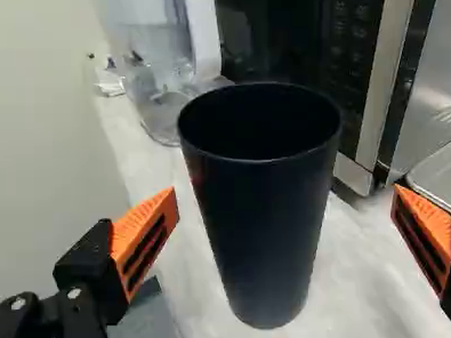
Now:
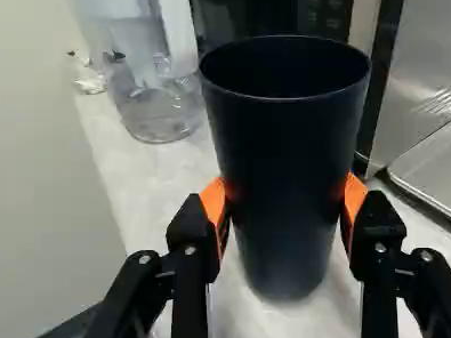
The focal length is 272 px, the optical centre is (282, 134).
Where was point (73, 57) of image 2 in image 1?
[93, 60]
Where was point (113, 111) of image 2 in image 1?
[133, 113]
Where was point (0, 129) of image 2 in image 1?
[20, 129]
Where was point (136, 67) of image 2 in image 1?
[158, 72]
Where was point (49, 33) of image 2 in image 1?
[69, 36]
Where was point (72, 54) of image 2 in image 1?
[92, 56]
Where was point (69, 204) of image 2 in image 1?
[83, 204]
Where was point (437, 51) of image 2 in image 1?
out of view
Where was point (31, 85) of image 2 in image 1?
[51, 86]
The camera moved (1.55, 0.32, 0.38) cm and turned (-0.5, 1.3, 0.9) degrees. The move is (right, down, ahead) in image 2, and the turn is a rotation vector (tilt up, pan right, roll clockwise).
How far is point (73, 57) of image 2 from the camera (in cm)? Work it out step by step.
Same point in image 1: (93, 60)
Lens distortion: small
Without the rotation = (93, 60) rotated by (0.5, -1.3, -0.9) degrees = (82, 59)
Disparity in x = 82 - 73 = 9 px, too small to triangulate
Depth ≈ 59.2 cm
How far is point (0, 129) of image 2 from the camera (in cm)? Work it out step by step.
Same point in image 1: (20, 129)
Lens distortion: too large to triangulate
Depth ≈ 61.5 cm
